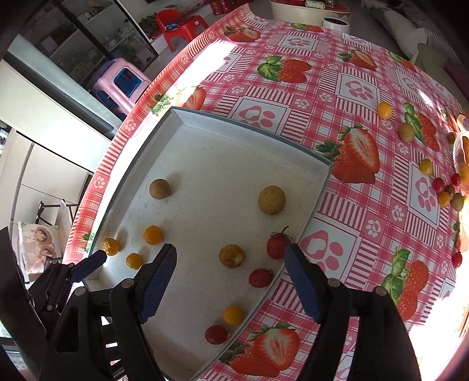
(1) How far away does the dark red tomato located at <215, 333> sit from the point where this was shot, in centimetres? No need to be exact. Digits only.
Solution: 14
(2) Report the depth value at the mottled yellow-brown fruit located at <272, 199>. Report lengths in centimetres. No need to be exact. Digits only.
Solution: 15
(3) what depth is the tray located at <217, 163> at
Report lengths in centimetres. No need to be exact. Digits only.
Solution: 20
